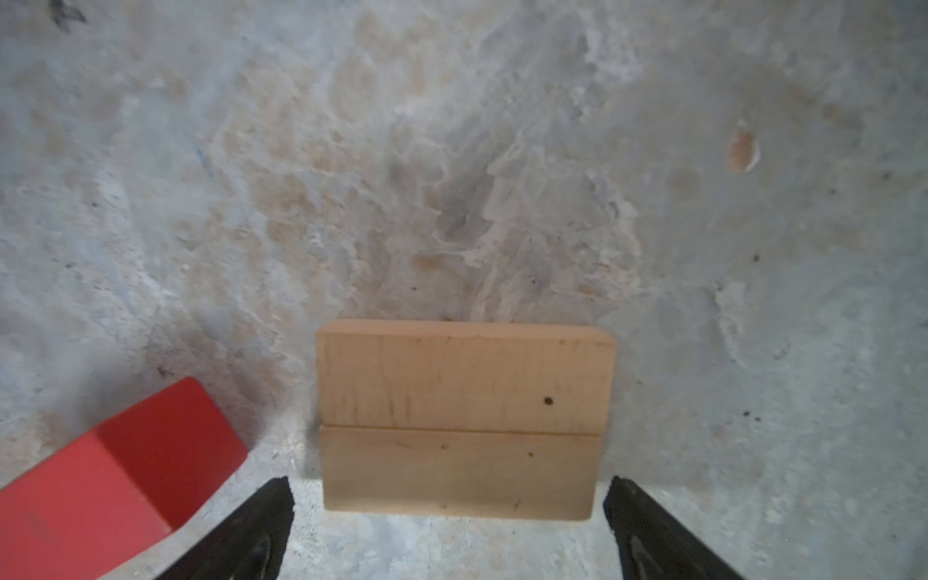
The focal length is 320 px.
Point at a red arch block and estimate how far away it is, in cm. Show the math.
Position in the image: (121, 488)
Endpoints: (75, 440), (146, 548)
Size in the image = √((146 - 75)² + (548 - 440)²) = 129 px
Actual size ≈ 2.9 cm
Distance = focal length · actual size / size in the image = 320 · 2.9 / 129 = 7.2 cm
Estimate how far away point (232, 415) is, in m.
0.103
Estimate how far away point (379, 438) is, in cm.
8.7
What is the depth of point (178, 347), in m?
0.099
